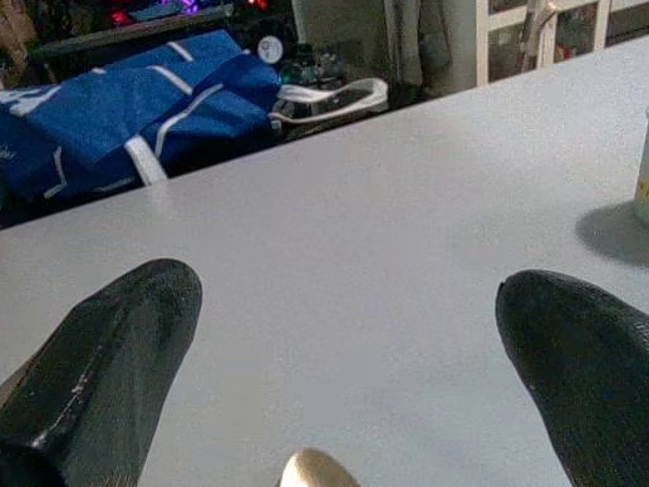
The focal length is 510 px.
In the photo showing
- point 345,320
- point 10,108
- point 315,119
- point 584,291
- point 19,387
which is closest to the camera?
point 19,387

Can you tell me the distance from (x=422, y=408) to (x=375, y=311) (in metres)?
0.081

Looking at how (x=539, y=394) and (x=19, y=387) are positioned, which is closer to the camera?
(x=19, y=387)

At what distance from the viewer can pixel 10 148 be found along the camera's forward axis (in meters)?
0.556

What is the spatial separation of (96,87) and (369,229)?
0.371 meters

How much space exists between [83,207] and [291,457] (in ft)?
1.334

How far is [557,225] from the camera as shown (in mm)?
376

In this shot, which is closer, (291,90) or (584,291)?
(584,291)

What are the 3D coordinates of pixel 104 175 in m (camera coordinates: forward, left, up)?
(0.562, 0.247, 0.077)

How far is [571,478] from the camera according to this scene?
8.4 centimetres

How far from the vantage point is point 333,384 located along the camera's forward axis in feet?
0.923

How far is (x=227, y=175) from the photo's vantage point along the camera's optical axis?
1.795ft

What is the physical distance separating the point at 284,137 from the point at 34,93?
29.2cm

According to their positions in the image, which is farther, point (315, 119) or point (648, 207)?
point (315, 119)

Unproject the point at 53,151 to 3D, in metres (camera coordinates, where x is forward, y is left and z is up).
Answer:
(0.547, 0.298, 0.101)

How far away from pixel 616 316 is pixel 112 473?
7.4 cm

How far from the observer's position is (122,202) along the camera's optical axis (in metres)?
0.533

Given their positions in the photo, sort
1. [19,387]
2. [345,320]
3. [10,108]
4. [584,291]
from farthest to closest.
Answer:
[10,108] > [345,320] > [584,291] > [19,387]

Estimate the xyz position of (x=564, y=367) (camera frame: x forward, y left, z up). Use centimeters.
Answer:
(8.3, -3.9, -2.0)

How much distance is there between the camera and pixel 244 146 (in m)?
0.651

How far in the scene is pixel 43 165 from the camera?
1.833 ft

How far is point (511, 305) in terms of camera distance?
0.097 meters
